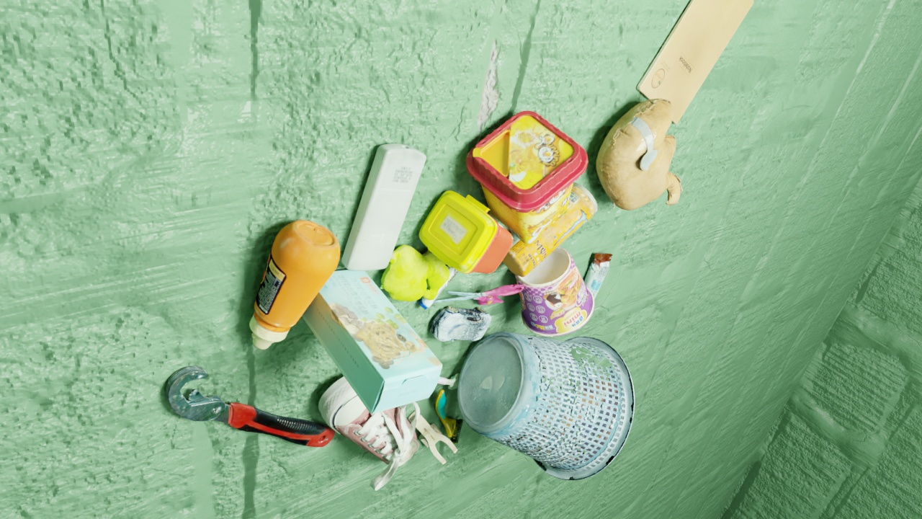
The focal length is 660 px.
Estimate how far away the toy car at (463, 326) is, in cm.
93.2
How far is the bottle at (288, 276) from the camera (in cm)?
68.0
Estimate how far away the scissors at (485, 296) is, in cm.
89.9
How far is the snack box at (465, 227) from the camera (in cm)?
79.3
